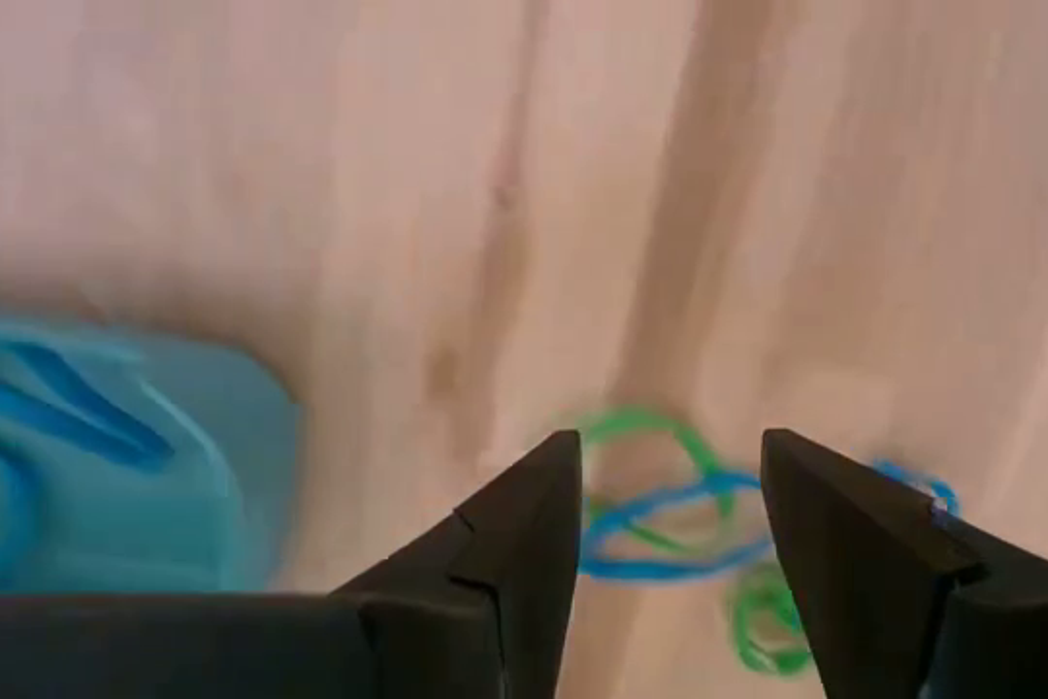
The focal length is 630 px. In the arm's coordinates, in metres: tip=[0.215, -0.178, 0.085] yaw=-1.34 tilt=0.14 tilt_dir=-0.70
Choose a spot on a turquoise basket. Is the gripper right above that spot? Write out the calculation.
Turquoise basket: pixel (142, 476)
Spot straight below the gripper: (611, 341)
Gap right in the image ≈ -0.147 m
Gap up in the image ≈ -0.040 m
Image right, in the arm's axes = (cos(yaw), sin(yaw)) = (cos(-1.34), sin(-1.34)) = (0.229, -0.973)
Image up, in the arm's axes = (-sin(yaw), cos(yaw)) = (0.973, 0.229)
Move = gap right × image right + gap up × image up = -0.147 × (0.229, -0.973) + (-0.040) × (0.973, 0.229) = (-0.073, 0.134) m
Target = tip + move = (0.215, -0.178) + (-0.073, 0.134) = (0.142, -0.044) m
Distance to move = √((-0.073)² + 0.134²) = 0.153 m
Lined up (within 0.02 m)? 0.153 ≥ 0.02, so no
